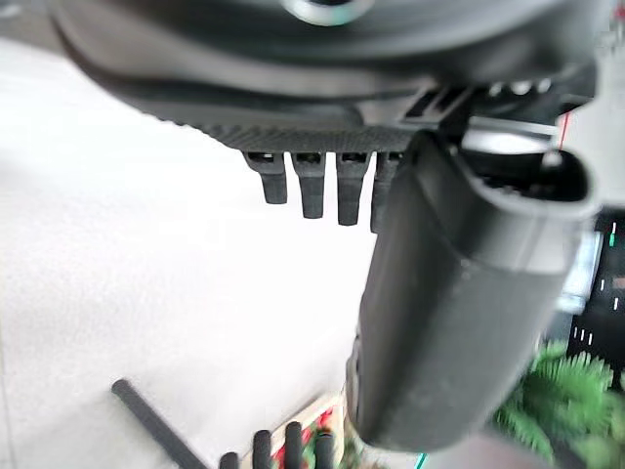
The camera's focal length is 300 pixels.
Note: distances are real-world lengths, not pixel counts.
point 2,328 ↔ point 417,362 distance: 69 centimeters
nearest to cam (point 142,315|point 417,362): point 417,362
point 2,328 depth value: 47 centimeters
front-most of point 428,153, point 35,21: point 428,153
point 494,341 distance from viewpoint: 7 centimeters
